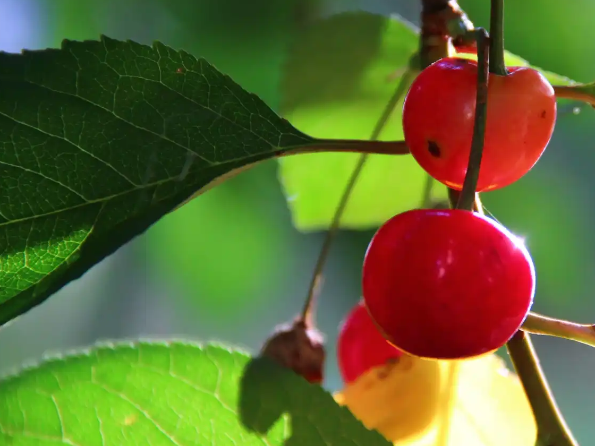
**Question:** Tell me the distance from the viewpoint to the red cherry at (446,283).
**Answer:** Close to 11.9 centimeters.

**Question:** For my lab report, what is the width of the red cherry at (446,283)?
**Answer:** Maybe 1.5 centimeters.

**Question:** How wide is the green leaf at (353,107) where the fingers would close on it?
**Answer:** Maybe 3.0 centimeters.

